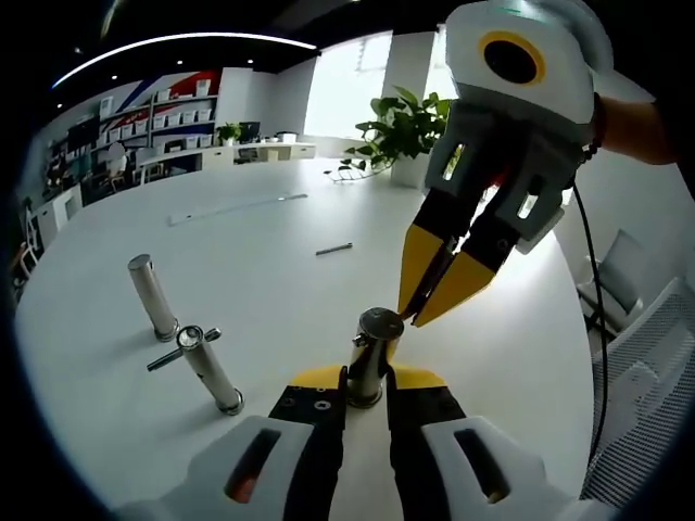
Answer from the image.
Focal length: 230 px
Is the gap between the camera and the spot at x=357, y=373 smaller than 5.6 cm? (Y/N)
N.
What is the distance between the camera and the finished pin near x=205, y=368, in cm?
About 8 cm.
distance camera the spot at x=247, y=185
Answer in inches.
About 21 in.
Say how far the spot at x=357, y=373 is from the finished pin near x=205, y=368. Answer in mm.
About 71 mm.
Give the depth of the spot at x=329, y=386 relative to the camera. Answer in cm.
About 9 cm.
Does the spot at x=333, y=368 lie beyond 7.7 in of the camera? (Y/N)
N.
